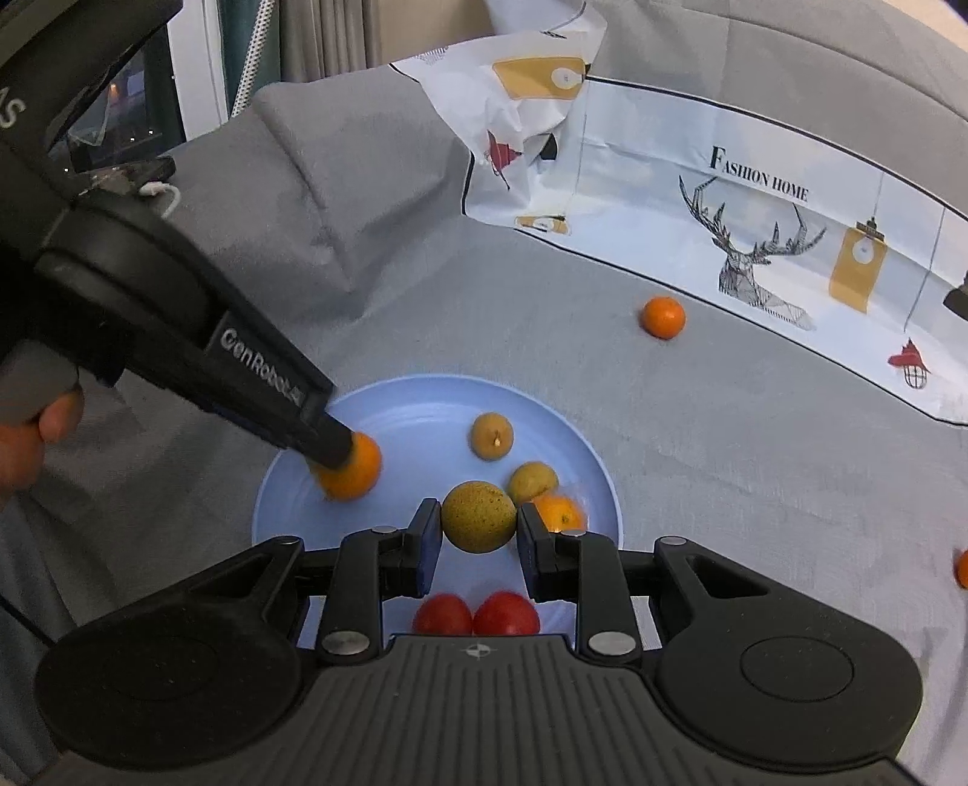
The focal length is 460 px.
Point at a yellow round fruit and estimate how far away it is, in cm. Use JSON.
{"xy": [478, 517], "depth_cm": 12.6}
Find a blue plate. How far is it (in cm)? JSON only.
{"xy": [418, 418], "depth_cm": 28.5}
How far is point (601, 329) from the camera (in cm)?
36.7
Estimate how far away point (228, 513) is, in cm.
24.1
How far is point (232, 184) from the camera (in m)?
0.244
